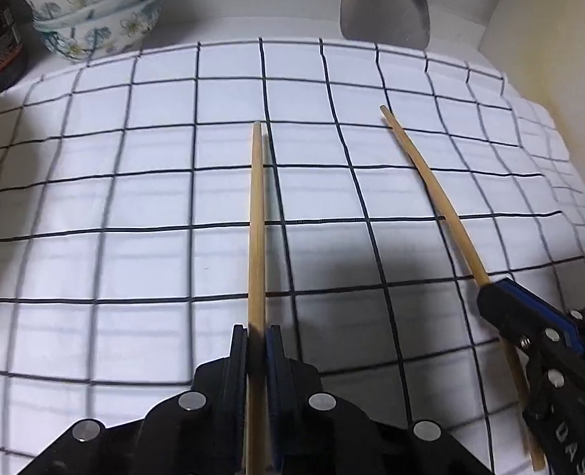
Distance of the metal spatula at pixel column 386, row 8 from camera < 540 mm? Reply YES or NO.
YES
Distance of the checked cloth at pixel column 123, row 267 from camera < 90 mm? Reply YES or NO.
NO
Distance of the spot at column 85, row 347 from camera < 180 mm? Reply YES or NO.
YES
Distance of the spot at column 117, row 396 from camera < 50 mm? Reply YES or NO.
NO
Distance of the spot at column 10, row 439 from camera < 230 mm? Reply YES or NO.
YES
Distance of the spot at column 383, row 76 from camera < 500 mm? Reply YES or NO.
YES
